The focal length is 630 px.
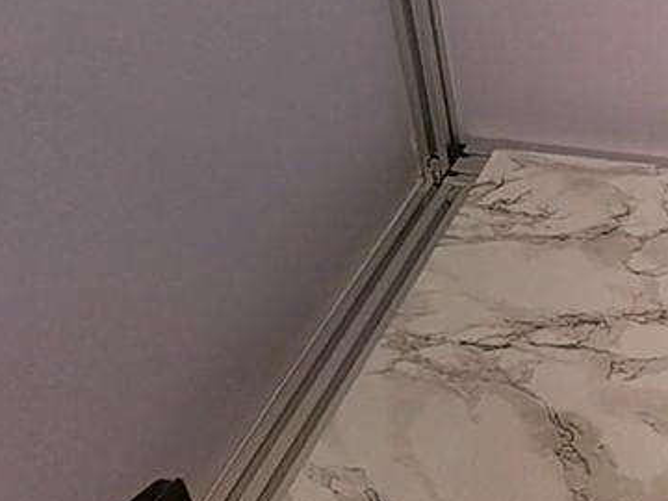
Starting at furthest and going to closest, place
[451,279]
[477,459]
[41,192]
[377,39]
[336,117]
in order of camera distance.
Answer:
1. [377,39]
2. [336,117]
3. [451,279]
4. [477,459]
5. [41,192]

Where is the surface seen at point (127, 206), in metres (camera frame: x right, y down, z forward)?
(-0.103, -0.020, 0.300)

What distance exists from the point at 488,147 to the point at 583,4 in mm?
159

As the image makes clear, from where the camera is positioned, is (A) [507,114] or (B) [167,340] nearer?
(B) [167,340]

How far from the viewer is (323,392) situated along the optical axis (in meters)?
0.371

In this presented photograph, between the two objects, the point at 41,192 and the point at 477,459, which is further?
the point at 477,459

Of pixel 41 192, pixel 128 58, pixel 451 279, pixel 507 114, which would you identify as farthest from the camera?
pixel 507 114

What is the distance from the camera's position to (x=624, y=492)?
0.264 meters

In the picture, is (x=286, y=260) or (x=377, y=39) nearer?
(x=286, y=260)

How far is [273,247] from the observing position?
40.3 centimetres

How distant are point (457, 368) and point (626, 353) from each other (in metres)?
0.098

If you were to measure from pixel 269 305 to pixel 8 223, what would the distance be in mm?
194

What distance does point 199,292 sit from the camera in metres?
0.350

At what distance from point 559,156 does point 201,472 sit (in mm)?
361

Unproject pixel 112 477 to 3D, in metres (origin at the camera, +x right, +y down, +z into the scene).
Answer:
(-0.119, 0.118, 0.303)

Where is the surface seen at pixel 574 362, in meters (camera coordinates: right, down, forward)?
(0.133, 0.065, 0.332)

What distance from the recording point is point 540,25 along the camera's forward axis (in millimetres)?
457

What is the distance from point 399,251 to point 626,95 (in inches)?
8.78

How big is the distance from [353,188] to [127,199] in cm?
21.6

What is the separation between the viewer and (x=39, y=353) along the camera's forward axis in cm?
26.4

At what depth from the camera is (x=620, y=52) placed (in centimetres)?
43.4

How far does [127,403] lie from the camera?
0.310 metres

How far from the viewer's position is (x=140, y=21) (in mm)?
284
